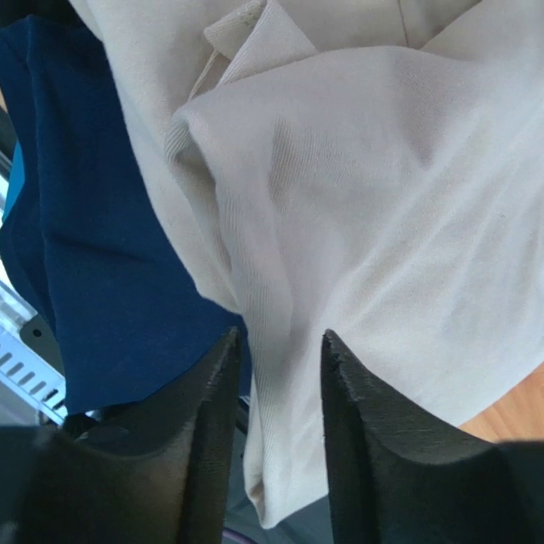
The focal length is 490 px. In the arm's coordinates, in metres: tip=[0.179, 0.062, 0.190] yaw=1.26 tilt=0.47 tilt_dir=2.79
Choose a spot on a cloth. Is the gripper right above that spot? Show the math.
Cloth: pixel (96, 270)
Where the gripper would land: (277, 195)
Gap right in the image ≈ -0.102 m
Gap up in the image ≈ -0.030 m
Image right, in the arm's axes = (cos(yaw), sin(yaw)) = (cos(1.26), sin(1.26)) = (0.306, 0.952)
Image up, in the arm's axes = (-sin(yaw), cos(yaw)) = (-0.952, 0.306)
Move = gap right × image right + gap up × image up = -0.102 × (0.306, 0.952) + (-0.030) × (-0.952, 0.306) = (-0.003, -0.106) m
Goal = tip + move = (0.179, 0.062) + (-0.003, -0.106) = (0.176, -0.044) m
Length of the move = √((-0.003)² + (-0.106)²) = 0.106 m
Lined up (within 0.02 m)? 0.106 ≥ 0.02, so no
